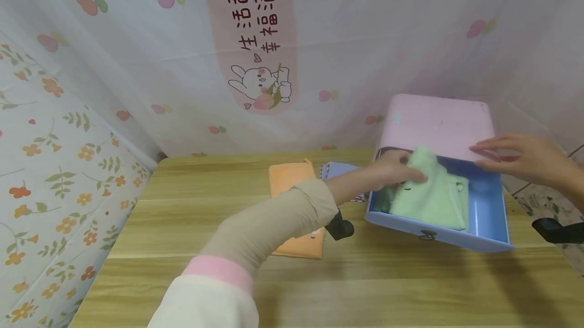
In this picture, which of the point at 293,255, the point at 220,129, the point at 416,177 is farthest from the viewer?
the point at 220,129

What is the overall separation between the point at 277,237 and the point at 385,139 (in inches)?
12.39

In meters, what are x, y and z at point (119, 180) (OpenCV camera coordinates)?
(-0.435, 0.046, 0.549)

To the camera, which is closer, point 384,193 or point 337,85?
point 384,193

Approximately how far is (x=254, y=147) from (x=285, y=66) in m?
0.285

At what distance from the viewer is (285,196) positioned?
0.817 feet

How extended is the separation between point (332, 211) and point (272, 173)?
38.6 centimetres

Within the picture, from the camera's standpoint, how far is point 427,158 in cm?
34.1

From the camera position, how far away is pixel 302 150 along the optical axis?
2.277 ft

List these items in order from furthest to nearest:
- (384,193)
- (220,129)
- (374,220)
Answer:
(220,129) > (384,193) > (374,220)

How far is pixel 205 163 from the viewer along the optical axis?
0.680 metres

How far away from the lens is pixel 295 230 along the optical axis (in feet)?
0.797

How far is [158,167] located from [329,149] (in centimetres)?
54.8

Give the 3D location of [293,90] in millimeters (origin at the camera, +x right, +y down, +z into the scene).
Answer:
(11, -206, 532)

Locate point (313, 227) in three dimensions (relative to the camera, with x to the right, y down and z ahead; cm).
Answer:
(3.0, 8.4, 26.0)

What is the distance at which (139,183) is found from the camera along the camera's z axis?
61.6 centimetres

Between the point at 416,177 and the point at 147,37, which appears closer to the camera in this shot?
the point at 416,177

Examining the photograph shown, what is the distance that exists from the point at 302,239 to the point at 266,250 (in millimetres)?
285

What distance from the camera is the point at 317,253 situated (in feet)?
1.564

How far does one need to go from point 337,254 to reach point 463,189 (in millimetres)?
282

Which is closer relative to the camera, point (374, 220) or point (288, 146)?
point (374, 220)

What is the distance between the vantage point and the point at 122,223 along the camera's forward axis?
0.561 metres

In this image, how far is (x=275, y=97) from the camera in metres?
0.545
